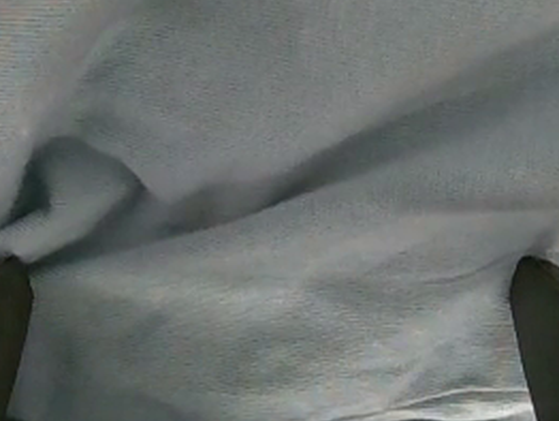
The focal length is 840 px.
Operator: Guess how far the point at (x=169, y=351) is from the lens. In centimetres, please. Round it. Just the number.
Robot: 14
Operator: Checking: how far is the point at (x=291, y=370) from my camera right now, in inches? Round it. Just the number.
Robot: 5
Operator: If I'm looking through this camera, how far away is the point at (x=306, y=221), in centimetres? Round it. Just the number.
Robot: 13
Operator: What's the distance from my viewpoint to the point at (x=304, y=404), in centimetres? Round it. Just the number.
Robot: 14
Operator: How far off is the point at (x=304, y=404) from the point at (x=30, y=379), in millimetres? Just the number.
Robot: 47
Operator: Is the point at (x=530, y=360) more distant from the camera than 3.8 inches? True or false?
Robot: True.
